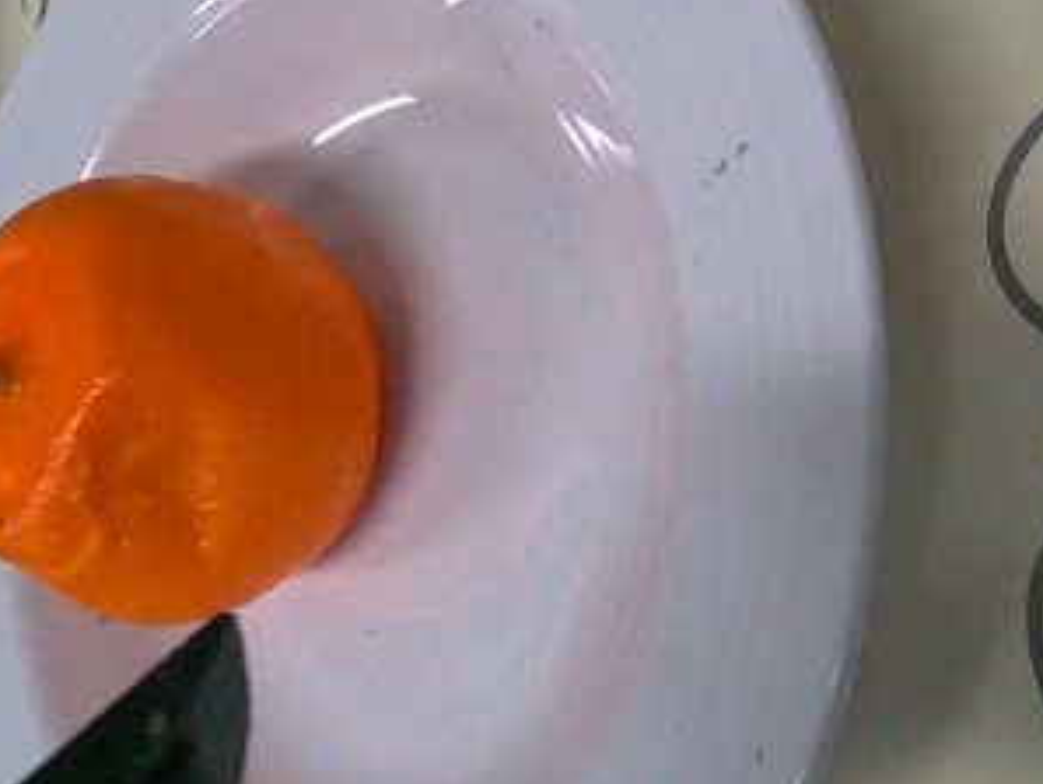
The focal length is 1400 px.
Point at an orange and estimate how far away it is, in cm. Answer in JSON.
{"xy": [155, 358], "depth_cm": 20.5}
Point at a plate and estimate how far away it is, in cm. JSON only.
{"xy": [446, 5], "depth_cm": 23.4}
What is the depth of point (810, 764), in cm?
15.3
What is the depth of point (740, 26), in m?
0.174
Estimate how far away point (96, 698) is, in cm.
25.8
